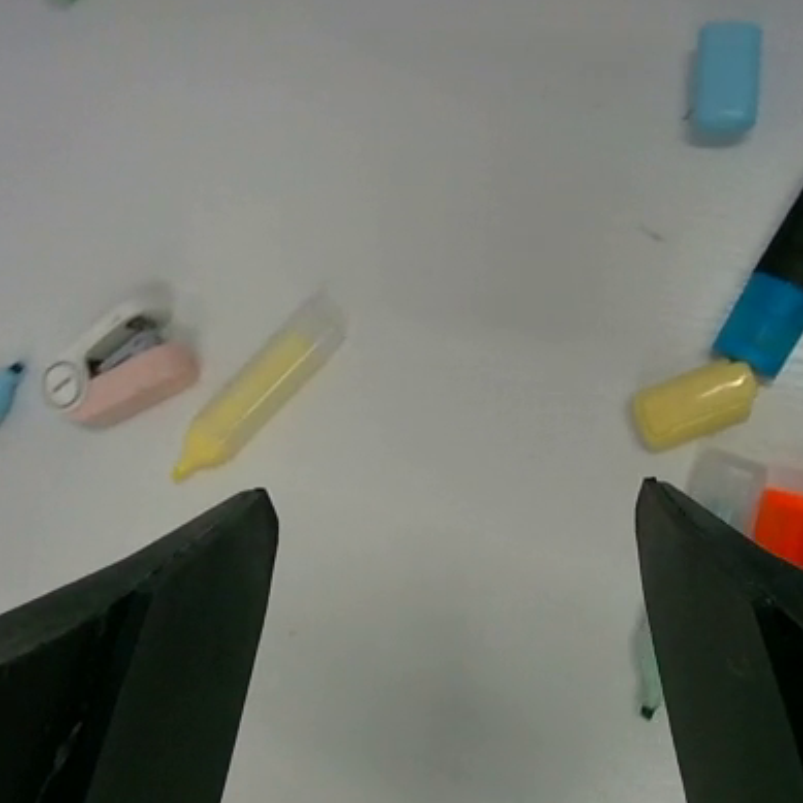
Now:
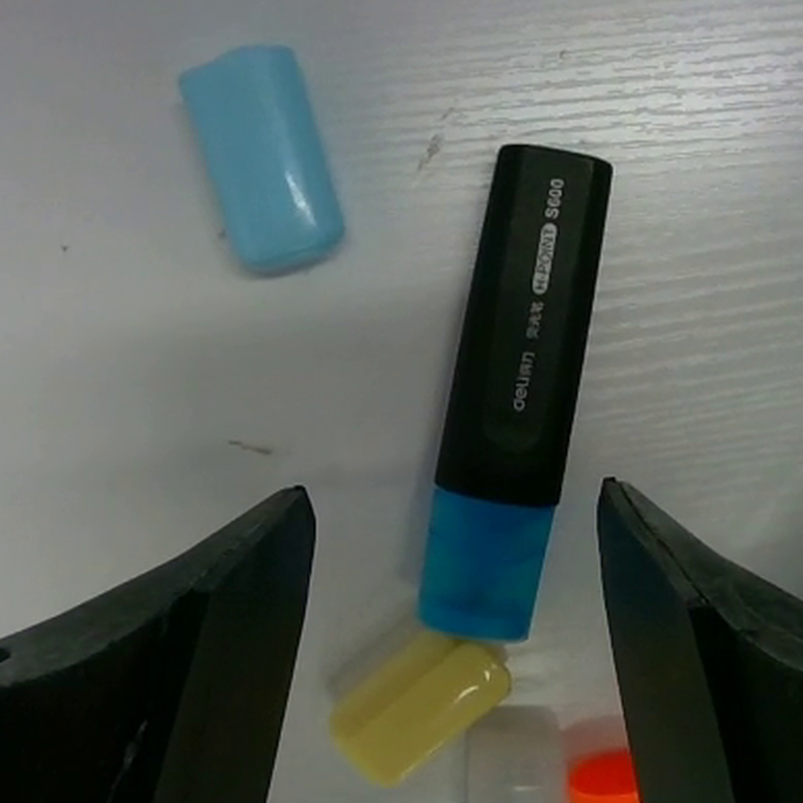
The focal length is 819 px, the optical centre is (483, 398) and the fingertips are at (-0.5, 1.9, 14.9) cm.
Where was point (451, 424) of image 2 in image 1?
[776, 238]
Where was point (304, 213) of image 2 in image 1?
[739, 108]
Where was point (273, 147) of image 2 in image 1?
[737, 69]
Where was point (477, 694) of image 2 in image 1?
[732, 390]
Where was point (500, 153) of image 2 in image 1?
out of view
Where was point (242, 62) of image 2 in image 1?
[735, 28]
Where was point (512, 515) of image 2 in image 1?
[795, 294]
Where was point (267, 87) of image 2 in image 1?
[743, 42]
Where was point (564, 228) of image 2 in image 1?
out of view
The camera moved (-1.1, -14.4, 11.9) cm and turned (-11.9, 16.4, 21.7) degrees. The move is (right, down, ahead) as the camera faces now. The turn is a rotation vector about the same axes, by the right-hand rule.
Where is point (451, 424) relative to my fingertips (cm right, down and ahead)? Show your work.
Same point in image 1: (776, 238)
Lens distortion: small
Without the rotation = (776, 238) rotated by (11.9, -16.4, -21.7) degrees = (434, 9)
Shift in y = 9 - 424 = -415 px
Pixels from centre = 9 - 398 = -389 px
Depth = (focal length * move down - pixels from centre * move ahead) / shift = (819 * (-14.4) - (-389) * 11.9) / (-415) = (-11793.6 - (-4629.1)) / (-415) = -7164.5 / (-415) = 17.3 cm
Right of the camera = (x - centre x) * depth / focal length = (451 - 483) * 17.3 / 819 = -0.7 cm
Down from the camera = (y - centre y) * depth / focal length = (424 - 398) * 17.3 / 819 = 0.5 cm
Offset = (right, down, depth) - fingertips = (-0.7, 0.5, 17.3) - (-0.5, 1.9, 14.9) = (-0.2, -1.4, 2.4) cm
Would the fingertips close on that exact spot? no
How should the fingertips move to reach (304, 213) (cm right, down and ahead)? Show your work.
Same point in image 1: (739, 108)
Lens distortion: small
Without the rotation = (739, 108) rotated by (11.9, -16.4, -21.7) degrees = (348, -125)
Shift in y = -125 - 213 = -338 px
Pixels from centre = -125 - 398 = -523 px
Depth = (focal length * move down - pixels from centre * move ahead) / shift = (819 * (-14.4) - (-523) * 11.9) / (-338) = (-11793.6 - (-6223.7)) / (-338) = -5569.9 / (-338) = 16.5 cm
Right of the camera = (x - centre x) * depth / focal length = (304 - 483) * 16.5 / 819 = -3.6 cm
Down from the camera = (y - centre y) * depth / focal length = (213 - 398) * 16.5 / 819 = -3.7 cm
Offset = (right, down, depth) - fingertips = (-3.6, -3.7, 16.5) - (-0.5, 1.9, 14.9) = (-3.1, -5.6, 1.6) cm
Would the fingertips close on that exact spot? no
